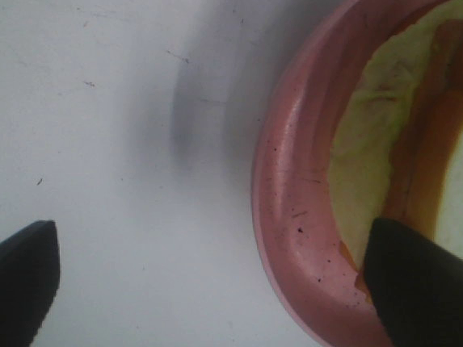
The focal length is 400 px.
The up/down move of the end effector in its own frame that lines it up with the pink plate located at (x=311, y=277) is 0.07 metres down.
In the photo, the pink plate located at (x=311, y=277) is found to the right of the gripper.
